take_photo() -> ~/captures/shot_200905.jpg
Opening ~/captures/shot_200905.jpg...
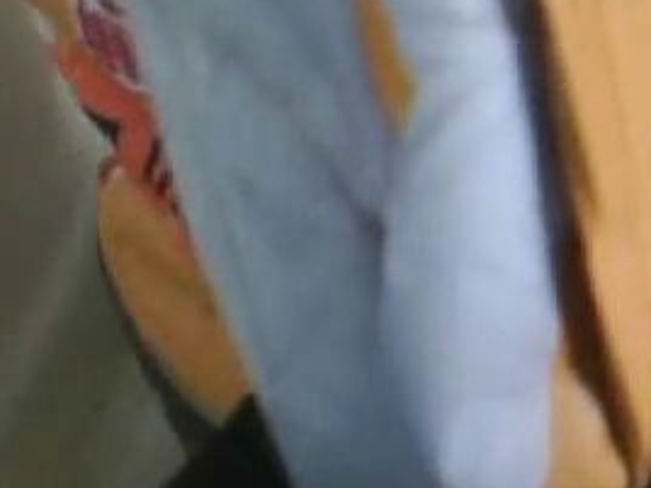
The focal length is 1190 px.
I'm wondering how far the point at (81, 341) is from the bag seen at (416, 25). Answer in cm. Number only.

25.4

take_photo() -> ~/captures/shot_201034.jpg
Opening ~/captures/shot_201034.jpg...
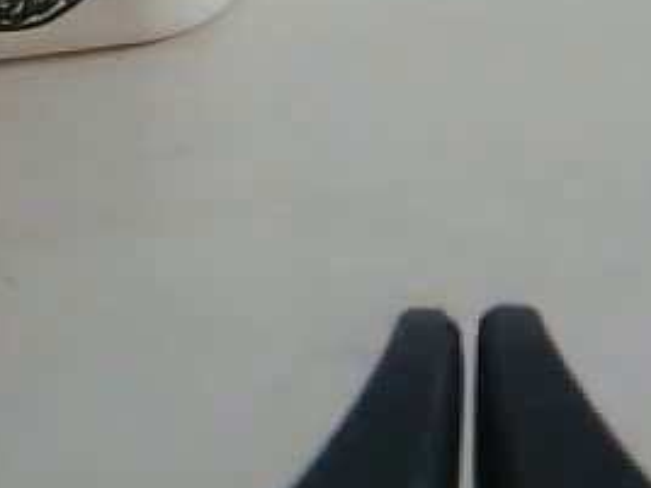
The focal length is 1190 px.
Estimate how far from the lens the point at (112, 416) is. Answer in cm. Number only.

35.1

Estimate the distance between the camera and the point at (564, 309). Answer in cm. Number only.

35.7

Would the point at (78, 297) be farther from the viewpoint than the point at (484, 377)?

Yes

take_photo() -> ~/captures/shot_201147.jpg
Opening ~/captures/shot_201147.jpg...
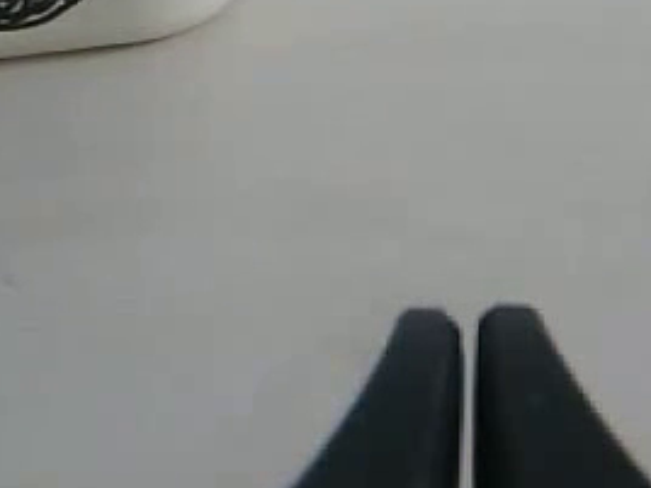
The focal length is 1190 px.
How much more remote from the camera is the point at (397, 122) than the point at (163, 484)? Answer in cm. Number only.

10.1

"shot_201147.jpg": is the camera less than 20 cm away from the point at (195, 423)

No

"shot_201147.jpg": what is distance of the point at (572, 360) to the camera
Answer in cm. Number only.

34.3

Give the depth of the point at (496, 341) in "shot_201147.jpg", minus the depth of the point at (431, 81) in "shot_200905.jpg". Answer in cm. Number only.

4.8

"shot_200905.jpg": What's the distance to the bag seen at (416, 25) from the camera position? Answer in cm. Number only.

6.2

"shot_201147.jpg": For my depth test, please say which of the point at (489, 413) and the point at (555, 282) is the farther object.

point at (555, 282)

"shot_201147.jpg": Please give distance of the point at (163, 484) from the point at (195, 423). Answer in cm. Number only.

2.0

